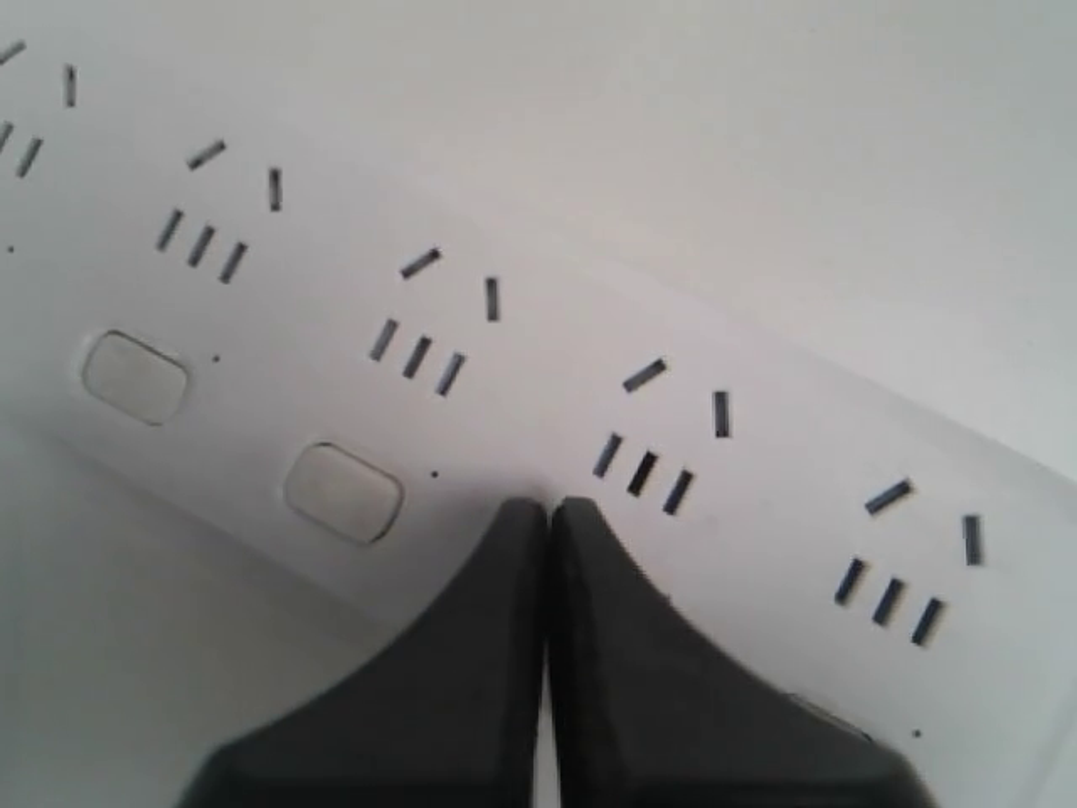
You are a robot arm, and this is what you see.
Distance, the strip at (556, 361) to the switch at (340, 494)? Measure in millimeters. about 42mm
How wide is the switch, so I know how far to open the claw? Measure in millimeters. about 12mm
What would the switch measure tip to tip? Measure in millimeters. about 19mm
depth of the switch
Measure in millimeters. about 137mm
